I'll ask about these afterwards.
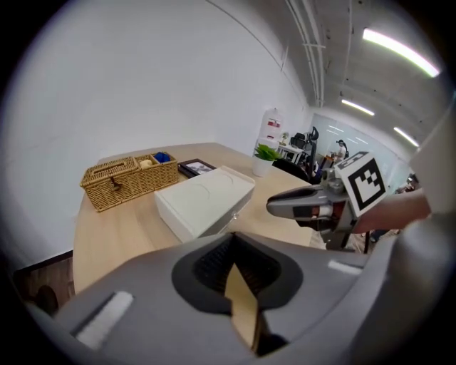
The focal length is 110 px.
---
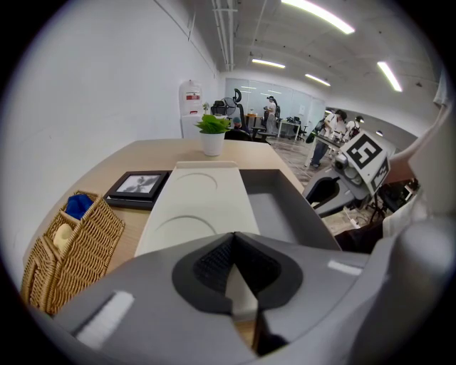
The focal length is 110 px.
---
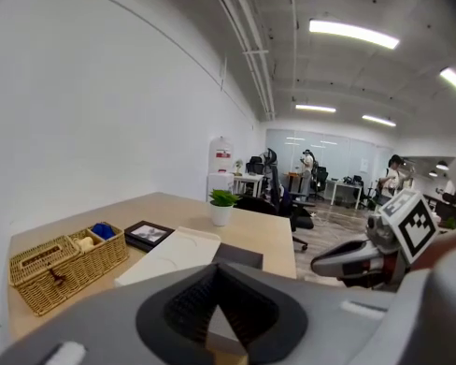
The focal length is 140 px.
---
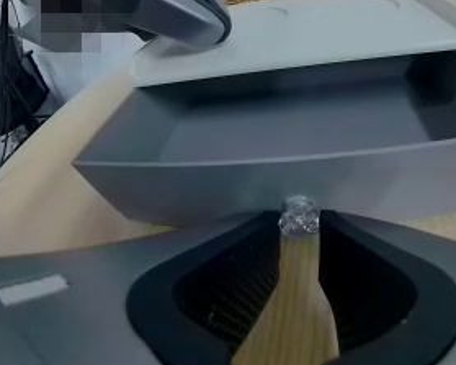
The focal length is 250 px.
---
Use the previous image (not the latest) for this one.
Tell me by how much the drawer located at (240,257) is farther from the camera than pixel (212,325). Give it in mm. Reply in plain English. By about 177mm.
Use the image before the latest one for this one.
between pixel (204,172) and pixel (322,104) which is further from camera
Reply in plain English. Pixel (322,104) is more distant.
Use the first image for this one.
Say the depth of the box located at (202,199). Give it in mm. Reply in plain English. Close to 226mm.
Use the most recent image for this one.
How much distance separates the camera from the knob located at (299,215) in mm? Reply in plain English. Its depth is about 112mm.
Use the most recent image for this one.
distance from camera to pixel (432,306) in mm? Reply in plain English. Close to 43mm.
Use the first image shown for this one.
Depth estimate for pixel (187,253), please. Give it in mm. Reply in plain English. The depth is 64mm.
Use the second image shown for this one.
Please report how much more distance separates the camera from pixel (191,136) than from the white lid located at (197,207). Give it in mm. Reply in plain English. By about 1361mm.
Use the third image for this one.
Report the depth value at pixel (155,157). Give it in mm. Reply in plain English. That's 1032mm.
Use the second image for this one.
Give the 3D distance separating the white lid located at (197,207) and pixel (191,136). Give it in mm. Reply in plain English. Straight line: 1621mm.
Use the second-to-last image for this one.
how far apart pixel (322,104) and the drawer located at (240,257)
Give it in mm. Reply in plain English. It's about 5762mm.
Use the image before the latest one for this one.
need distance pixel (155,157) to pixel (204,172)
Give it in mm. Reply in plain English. Straight line: 847mm.
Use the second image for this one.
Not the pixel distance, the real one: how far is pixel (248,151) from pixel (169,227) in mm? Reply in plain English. approx 481mm
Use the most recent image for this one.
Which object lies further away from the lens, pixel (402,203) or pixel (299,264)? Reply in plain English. Pixel (299,264) is further.
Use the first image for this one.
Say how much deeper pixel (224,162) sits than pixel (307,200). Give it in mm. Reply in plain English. It's 503mm deeper.
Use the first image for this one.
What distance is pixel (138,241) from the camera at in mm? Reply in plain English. 174mm or so.
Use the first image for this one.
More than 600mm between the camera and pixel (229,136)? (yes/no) Yes.
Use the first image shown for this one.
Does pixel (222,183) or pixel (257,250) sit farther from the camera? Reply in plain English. It's pixel (222,183).
